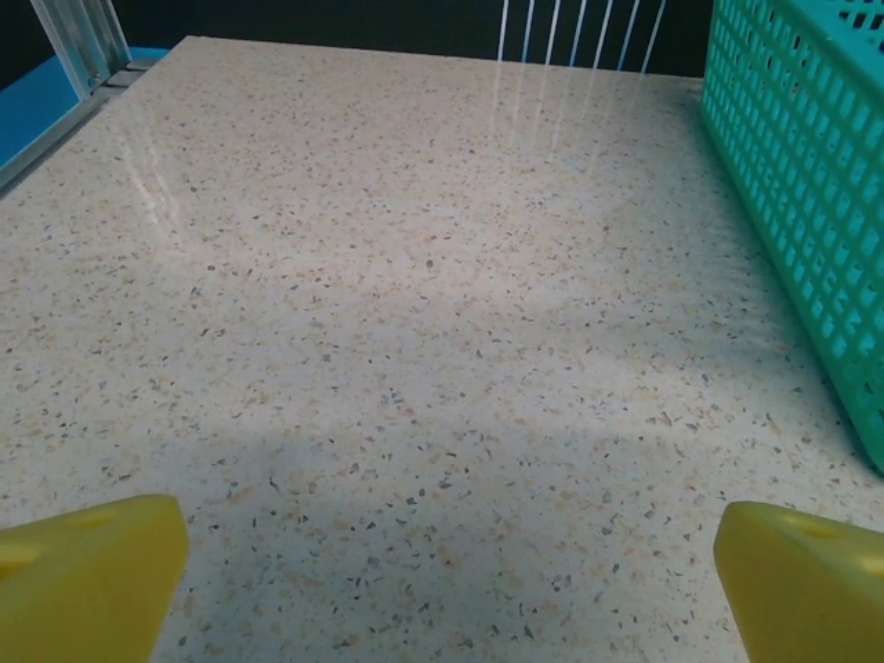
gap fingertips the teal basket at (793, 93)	23.2 cm
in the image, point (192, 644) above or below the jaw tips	below
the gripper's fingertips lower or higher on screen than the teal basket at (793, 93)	lower
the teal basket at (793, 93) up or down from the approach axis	up
